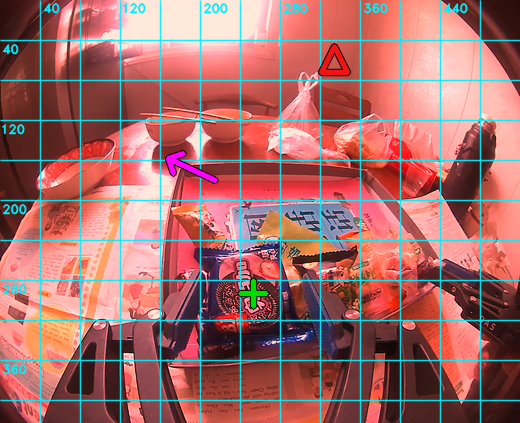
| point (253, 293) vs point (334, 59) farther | point (334, 59) |
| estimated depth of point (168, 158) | 335 mm |
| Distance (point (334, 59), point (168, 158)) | 1331 mm |
